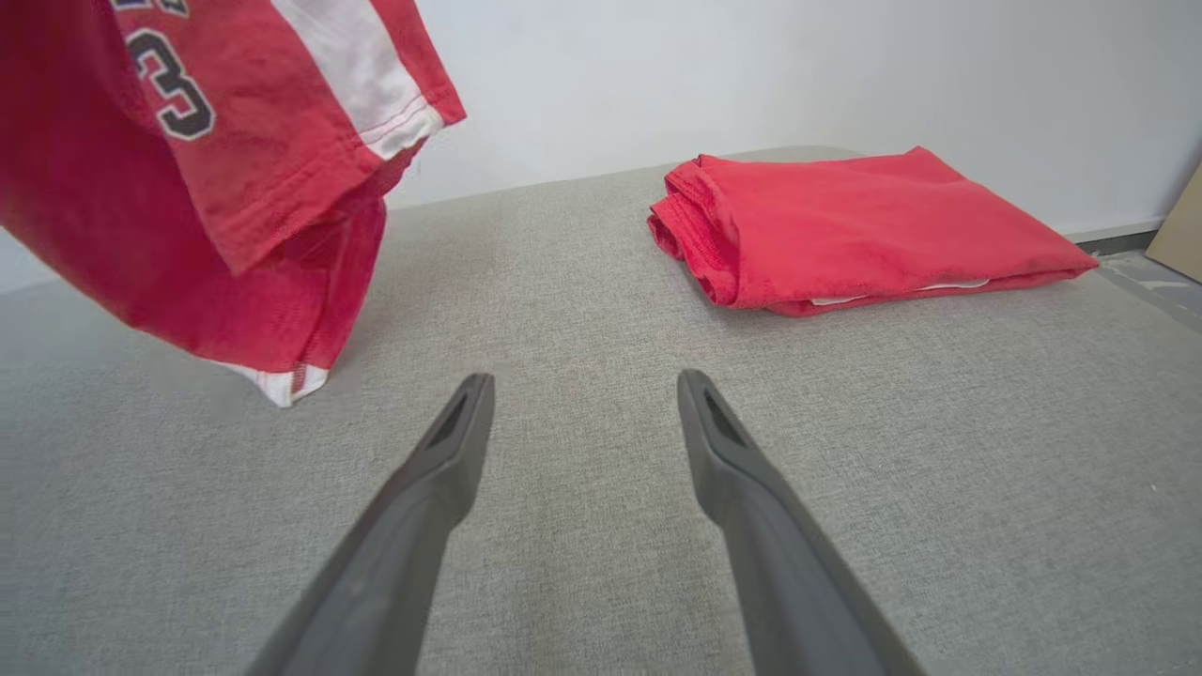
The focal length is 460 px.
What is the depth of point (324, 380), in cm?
23.8
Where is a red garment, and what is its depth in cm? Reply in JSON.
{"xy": [808, 238], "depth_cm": 24.4}
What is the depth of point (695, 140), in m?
0.623
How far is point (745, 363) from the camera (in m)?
0.223
